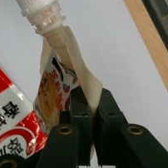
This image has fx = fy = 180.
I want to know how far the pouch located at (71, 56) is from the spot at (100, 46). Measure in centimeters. around 34.0cm
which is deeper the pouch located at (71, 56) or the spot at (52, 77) the spot at (52, 77)
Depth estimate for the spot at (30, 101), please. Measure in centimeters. around 32.1cm
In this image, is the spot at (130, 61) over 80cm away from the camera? nope
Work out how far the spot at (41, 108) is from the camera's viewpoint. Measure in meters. around 0.170m
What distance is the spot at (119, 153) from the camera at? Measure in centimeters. around 7.6cm
